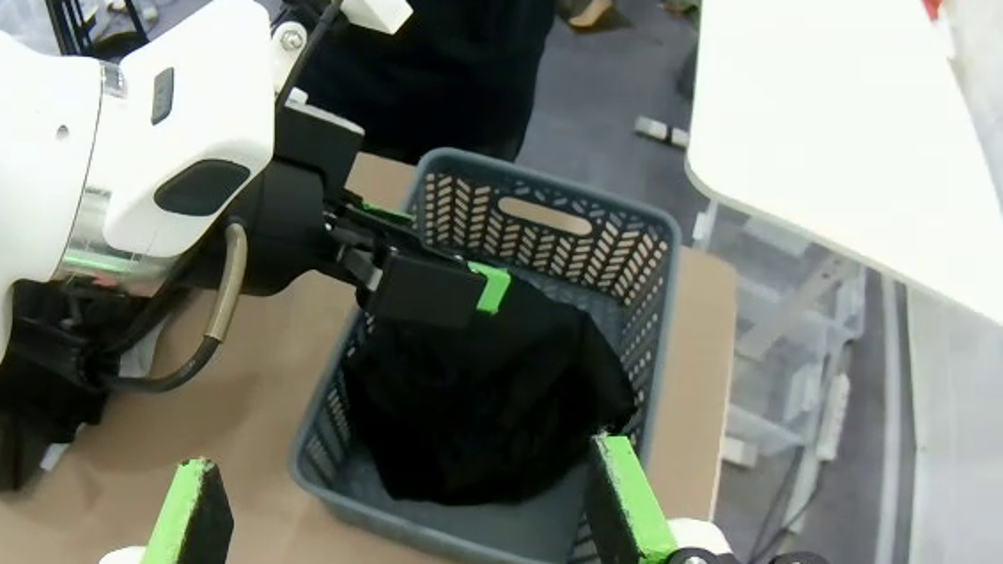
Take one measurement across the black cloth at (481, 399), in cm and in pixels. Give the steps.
True size: about 20.8 cm
Endpoints: (361, 441), (616, 353)
Size in pixels = sqrt((616 - 361)^2 + (441 - 353)^2) = 270 px
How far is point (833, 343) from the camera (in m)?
1.570
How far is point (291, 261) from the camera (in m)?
0.258
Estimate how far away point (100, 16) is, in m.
2.204
